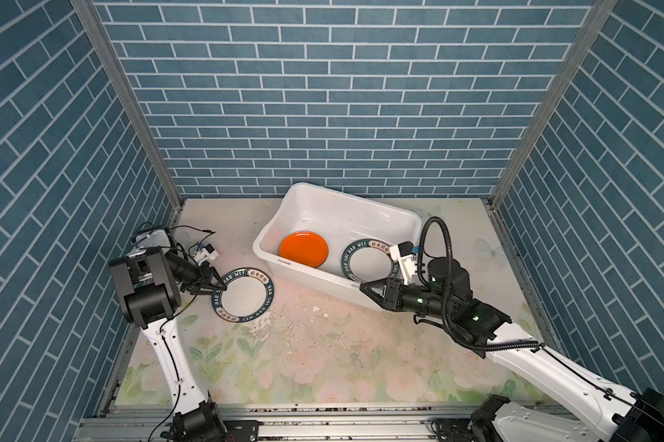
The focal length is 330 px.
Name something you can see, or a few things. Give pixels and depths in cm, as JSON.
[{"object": "orange plate", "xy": [309, 248], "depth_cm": 106.3}]
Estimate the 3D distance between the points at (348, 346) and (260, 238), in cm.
38.2
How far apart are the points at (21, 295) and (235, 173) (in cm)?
69.7
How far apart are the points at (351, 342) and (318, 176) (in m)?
0.578
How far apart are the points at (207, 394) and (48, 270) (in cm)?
41.2
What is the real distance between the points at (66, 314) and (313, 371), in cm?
57.3
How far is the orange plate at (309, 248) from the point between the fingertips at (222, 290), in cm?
29.0
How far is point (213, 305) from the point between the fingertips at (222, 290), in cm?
5.3
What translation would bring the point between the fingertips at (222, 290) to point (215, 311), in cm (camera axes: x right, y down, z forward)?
-0.7, 5.1, -4.1
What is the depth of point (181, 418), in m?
0.647
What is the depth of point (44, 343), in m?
0.672
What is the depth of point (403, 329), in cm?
92.1
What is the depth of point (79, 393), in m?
0.762
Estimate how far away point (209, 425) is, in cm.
65.5
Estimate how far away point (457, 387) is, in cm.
82.8
